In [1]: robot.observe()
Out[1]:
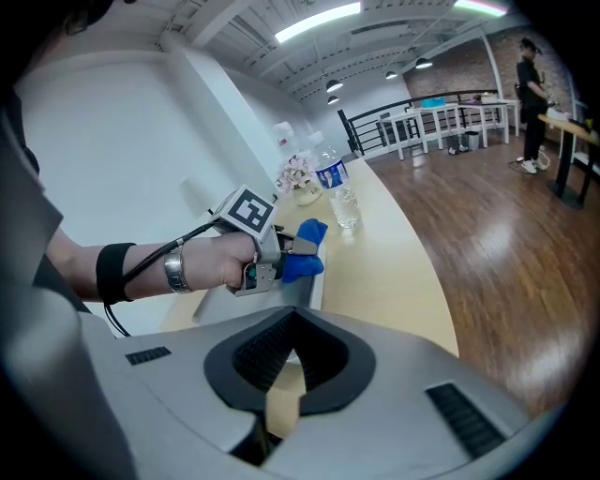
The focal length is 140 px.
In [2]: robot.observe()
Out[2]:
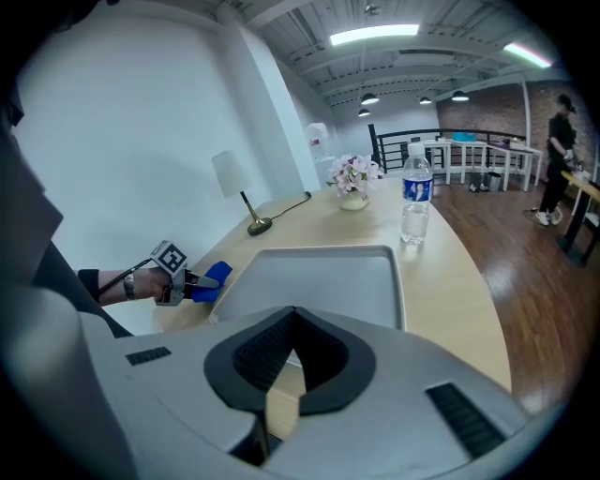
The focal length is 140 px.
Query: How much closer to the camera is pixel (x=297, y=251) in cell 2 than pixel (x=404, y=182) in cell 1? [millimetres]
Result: 1224 millimeters
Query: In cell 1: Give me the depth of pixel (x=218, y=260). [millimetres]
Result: approx. 175 millimeters
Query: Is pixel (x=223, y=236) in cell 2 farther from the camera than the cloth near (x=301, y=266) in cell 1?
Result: yes
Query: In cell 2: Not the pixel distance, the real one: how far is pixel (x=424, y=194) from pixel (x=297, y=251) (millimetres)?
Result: approx. 340 millimeters
